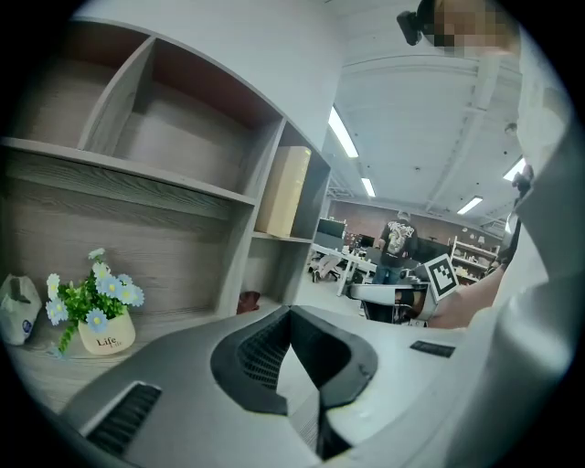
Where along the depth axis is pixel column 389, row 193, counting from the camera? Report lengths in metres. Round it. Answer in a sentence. From the viewpoint of this photo, pixel column 389, row 193 is 4.00 m away.
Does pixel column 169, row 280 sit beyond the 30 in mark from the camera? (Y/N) N.
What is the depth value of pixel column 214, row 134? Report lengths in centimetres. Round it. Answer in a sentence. From where the picture was taken, pixel column 214, row 134 is about 27 cm away.
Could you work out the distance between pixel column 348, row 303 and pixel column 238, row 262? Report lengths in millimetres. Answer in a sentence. The segment joining pixel column 348, row 303 and pixel column 238, row 262 has a length of 2512 mm.
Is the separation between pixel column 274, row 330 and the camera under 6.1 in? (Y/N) Y.
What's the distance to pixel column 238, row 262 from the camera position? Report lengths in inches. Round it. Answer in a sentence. The range from the camera to pixel column 238, row 262 is 12 in.
